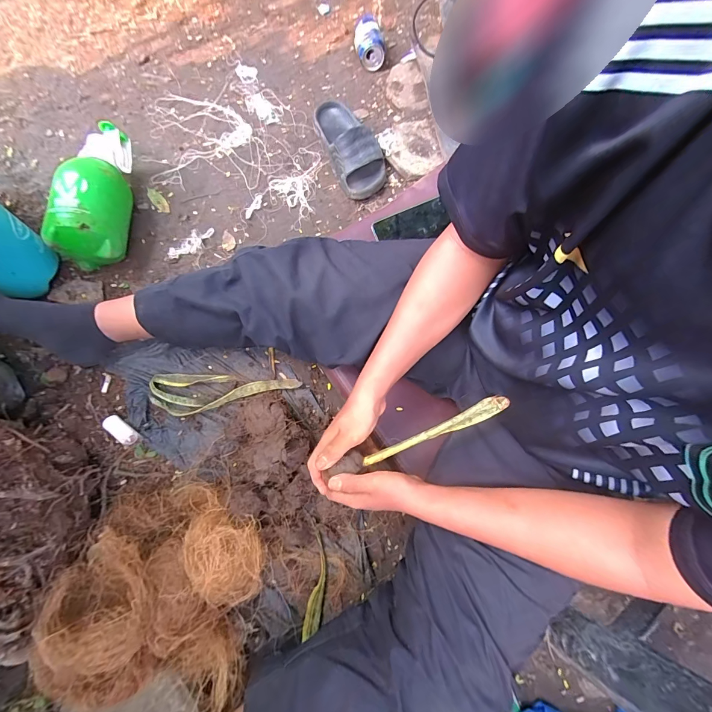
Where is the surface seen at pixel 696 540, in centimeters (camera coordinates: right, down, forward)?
(25.7, 13.9, 25.8)

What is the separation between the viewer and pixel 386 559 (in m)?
0.568

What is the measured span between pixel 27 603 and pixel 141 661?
0.146 meters

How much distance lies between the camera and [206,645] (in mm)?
459

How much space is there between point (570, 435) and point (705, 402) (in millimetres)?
115

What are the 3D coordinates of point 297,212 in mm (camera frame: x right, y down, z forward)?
(-131, -319, 762)

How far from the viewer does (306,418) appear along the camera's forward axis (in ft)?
2.048

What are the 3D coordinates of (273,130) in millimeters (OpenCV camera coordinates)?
(-197, -538, 817)

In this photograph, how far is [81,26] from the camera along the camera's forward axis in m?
0.909

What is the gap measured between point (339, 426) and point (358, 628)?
25.2cm

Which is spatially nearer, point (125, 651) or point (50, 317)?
point (125, 651)

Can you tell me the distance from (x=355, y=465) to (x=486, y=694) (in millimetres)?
264

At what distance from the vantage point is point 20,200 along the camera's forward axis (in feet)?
2.517

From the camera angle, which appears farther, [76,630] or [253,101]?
[253,101]

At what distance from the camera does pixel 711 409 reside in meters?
0.209

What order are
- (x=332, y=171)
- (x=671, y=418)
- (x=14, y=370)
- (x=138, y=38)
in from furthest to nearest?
(x=138, y=38), (x=332, y=171), (x=14, y=370), (x=671, y=418)

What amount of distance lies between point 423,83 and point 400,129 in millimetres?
136

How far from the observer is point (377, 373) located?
453 mm

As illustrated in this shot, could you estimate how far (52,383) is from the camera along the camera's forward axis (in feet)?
1.999

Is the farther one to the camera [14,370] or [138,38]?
[138,38]

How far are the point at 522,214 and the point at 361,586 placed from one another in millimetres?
563

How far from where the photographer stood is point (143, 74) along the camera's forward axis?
2.815 feet

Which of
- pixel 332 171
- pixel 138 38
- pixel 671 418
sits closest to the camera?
pixel 671 418
